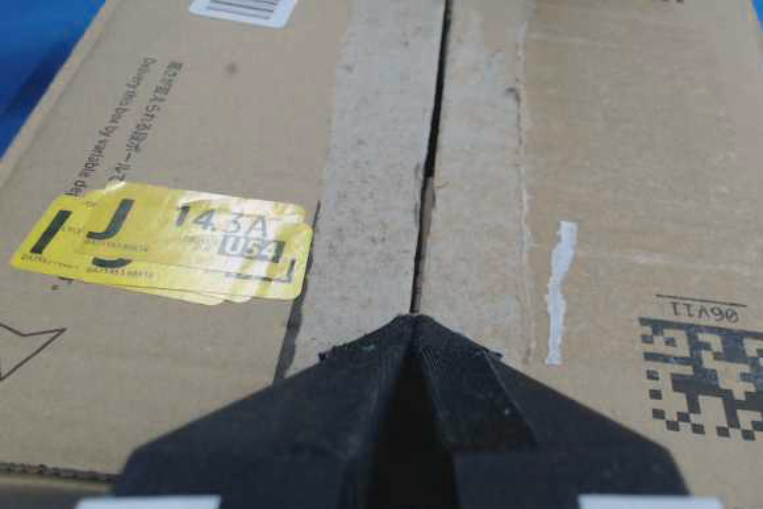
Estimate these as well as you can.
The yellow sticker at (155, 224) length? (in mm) Maybe 53 millimeters.
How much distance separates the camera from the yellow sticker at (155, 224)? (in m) About 0.20 meters.
